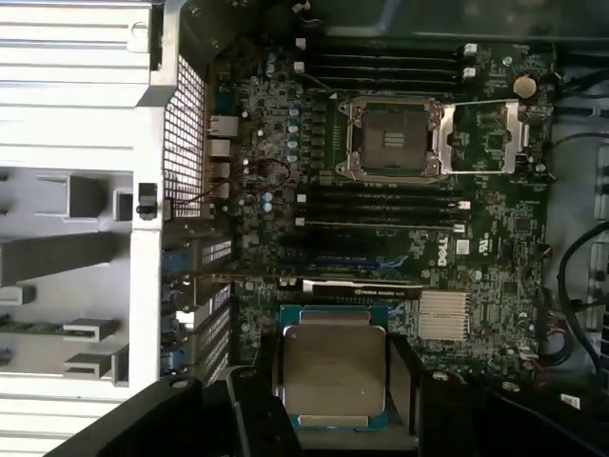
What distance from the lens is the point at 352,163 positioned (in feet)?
1.112

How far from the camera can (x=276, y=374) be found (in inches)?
5.35

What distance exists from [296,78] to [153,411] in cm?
31.2

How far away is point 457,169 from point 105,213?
340 mm

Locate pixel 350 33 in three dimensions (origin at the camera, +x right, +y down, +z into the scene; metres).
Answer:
(0.041, -0.179, 0.335)

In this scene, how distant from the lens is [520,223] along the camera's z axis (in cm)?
34.3

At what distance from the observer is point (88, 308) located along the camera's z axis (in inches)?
14.75

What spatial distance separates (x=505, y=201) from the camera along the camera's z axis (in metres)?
0.342

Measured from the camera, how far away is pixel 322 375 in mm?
156

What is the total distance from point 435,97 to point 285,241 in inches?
7.38

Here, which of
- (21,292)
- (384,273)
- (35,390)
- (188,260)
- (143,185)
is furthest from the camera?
(35,390)

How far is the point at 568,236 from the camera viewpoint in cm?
35.6

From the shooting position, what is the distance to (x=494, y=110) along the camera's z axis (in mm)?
338

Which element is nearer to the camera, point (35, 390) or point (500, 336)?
point (500, 336)

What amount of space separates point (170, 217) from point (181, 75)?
0.105 m

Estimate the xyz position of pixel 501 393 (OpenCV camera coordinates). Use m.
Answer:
(0.056, 0.045, 0.105)

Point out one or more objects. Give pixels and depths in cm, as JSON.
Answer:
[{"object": "chip", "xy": [332, 374], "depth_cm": 15.6}, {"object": "socket", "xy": [391, 140], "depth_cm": 33.9}]

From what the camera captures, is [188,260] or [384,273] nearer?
[188,260]
